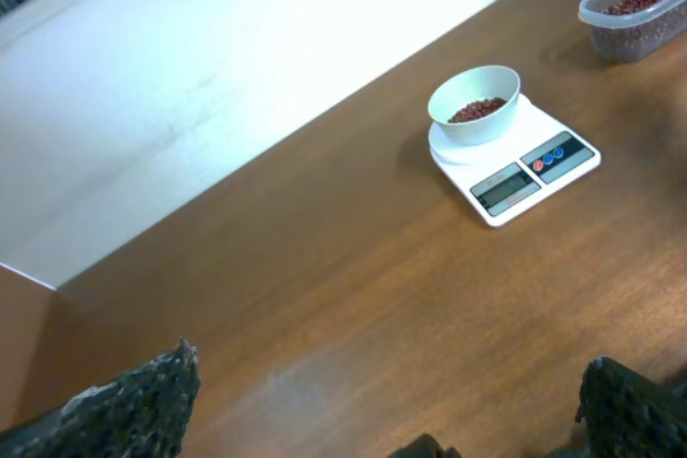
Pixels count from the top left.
Is the scale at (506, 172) to your left, gripper-wise?
no
Report the distance the scale lies ahead of the fingertips along the gripper's heading.
Approx. 416mm.
